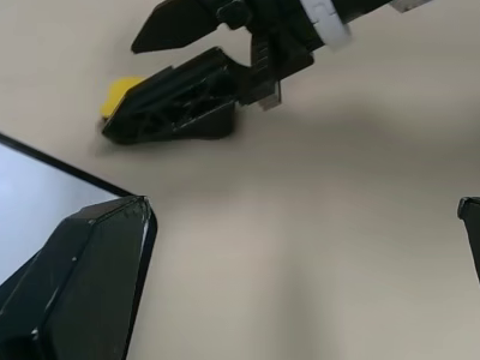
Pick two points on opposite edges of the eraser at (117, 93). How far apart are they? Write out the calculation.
Actual size ≈ 2.6 cm
Opposite edges: (100, 113), (131, 77)
Size in pixels = √((131 − 100)² + (113 − 77)²) = 48 px
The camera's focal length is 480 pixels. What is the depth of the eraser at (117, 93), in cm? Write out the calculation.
Distance = focal length × actual size / size in pixels = 480 × 2.6 / 48 = 26.0 cm
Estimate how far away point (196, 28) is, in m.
0.256
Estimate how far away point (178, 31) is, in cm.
26.0
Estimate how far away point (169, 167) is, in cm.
24.9
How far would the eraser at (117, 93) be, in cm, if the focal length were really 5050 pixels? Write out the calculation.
Distance = focal length × actual size / size in pixels = 5050 × 2.6 / 48 = 273.5 cm
